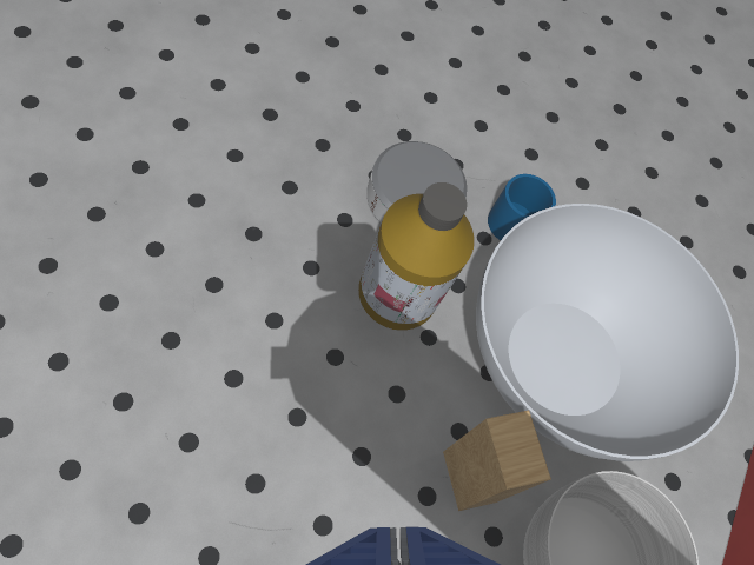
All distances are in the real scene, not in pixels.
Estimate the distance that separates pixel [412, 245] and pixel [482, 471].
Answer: 158 mm
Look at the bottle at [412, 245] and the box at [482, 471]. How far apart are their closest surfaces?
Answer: 103 mm
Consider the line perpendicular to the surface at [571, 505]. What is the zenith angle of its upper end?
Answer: 0°
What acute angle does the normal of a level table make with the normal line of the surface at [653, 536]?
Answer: 81°
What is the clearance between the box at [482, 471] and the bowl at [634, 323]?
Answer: 7 mm
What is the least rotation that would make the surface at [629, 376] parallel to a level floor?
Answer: 41°
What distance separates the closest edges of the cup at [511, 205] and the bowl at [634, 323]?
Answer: 21 mm
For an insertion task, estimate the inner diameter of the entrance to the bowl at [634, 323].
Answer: 197 mm
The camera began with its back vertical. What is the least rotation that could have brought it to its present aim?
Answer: 62°
